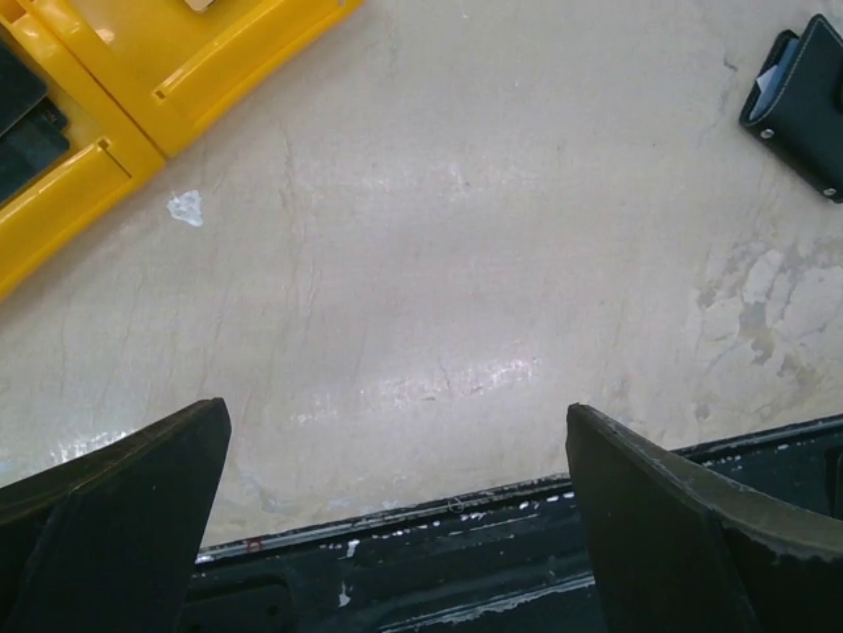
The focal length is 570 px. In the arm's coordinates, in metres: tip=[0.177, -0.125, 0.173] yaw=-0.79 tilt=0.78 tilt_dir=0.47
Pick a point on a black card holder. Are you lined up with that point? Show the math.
Black card holder: pixel (825, 124)
Going straight down, the gripper lands at: (317, 333)
Offset right in the picture: about 0.325 m
Offset up in the picture: about 0.131 m
Picture right, in the arm's axes = (cos(yaw), sin(yaw)) = (cos(-0.79), sin(-0.79)) = (0.704, -0.710)
Picture up, in the arm's axes = (-sin(yaw), cos(yaw)) = (0.710, 0.704)
Move = offset right * picture right + offset up * picture up = 0.325 * (0.704, -0.710) + 0.131 * (0.710, 0.704) = (0.322, -0.139) m
Target = tip + move = (0.177, -0.125) + (0.322, -0.139) = (0.499, -0.264) m
Length of the move = sqrt(0.322^2 + (-0.139)^2) = 0.351 m
Lined up (within 0.02 m)? 0.351 >= 0.02, so no
